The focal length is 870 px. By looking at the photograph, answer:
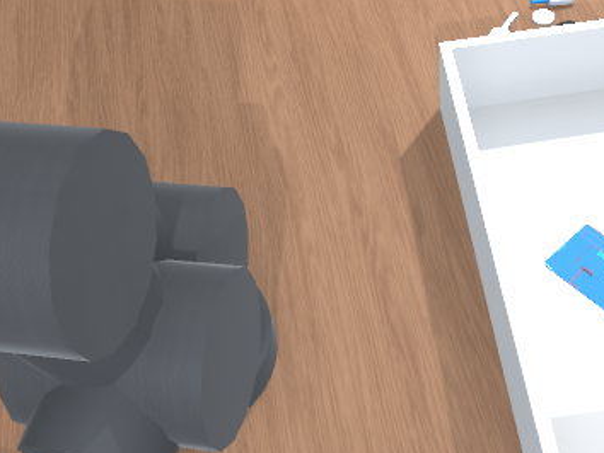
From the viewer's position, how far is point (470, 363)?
616 millimetres

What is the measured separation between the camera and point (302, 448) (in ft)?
1.957

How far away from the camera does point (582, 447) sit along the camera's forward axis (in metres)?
0.564

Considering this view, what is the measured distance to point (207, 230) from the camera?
1.659ft
